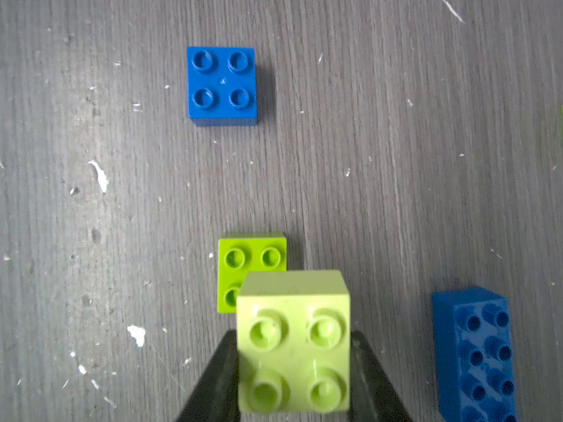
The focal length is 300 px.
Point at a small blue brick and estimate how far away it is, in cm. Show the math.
Pixel: (222, 85)
Edges: (187, 86), (256, 85)
Span in the image = sqrt((256 - 187)**2 + (86 - 85)**2) = 69 px
Physical span ~ 3.1 cm
Distance from the camera = focal length * physical span / span in the image = 300 * 3.1 / 69 = 13.5 cm
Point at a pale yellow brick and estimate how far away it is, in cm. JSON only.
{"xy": [293, 340], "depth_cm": 8.2}
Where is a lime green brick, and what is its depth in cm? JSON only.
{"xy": [241, 262], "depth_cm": 13.7}
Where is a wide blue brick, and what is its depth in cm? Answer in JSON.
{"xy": [476, 360], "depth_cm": 15.1}
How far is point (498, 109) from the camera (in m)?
0.181
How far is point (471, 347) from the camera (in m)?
0.149
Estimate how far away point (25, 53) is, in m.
0.147
